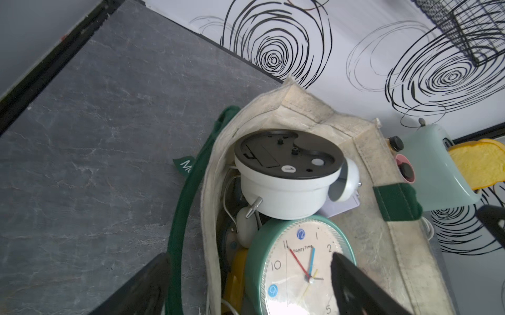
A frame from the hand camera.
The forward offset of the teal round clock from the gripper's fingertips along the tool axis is 48 mm.
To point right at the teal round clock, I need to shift 37 mm right and 86 mm down.
